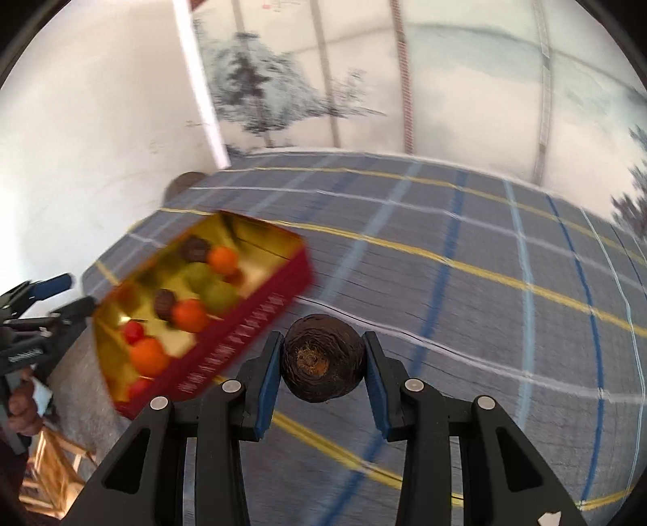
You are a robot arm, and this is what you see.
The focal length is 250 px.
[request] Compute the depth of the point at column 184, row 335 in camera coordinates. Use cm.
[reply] 23.0 cm.
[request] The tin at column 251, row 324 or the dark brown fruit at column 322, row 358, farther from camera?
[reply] The tin.
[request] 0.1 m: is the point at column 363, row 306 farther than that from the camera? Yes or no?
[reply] Yes.
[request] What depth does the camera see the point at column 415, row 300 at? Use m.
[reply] 0.222 m.
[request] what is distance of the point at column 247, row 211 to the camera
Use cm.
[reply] 41.0 cm.
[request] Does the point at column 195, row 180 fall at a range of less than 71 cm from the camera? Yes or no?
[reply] No.
